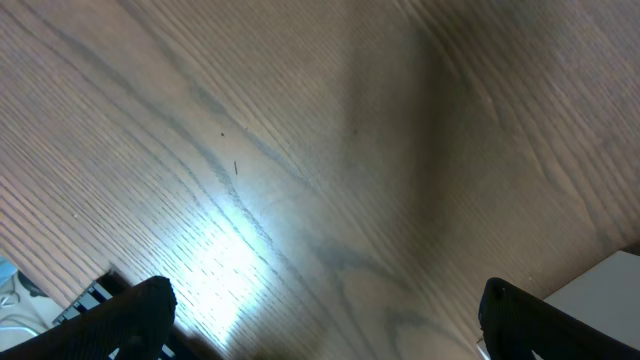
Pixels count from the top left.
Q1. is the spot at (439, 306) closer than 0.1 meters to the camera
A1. no

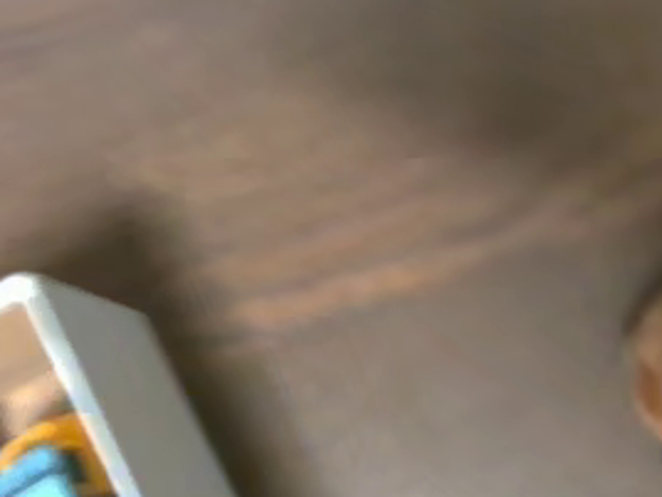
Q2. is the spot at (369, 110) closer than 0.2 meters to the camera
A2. no

